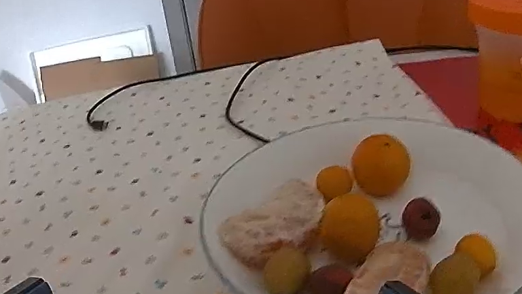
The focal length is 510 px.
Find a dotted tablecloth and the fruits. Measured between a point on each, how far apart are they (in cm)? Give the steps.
Dotted tablecloth: pixel (62, 203), depth ≈ 39.7 cm
Fruits: pixel (347, 226), depth ≈ 26.4 cm
Difference across the image ≈ 19.4 cm
Depth difference = 39.7 - 26.4 = 13.3 cm
Distance = sqrt(difference across the image^2 + depth difference^2) = sqrt(19.4^2 + 13.3^2) = 23.5 cm
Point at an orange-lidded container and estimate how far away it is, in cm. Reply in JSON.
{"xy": [520, 53], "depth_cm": 35.9}
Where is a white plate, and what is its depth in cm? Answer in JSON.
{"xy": [503, 189], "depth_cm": 27.2}
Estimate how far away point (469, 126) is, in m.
0.40
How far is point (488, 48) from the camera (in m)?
0.39
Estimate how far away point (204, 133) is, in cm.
46.2
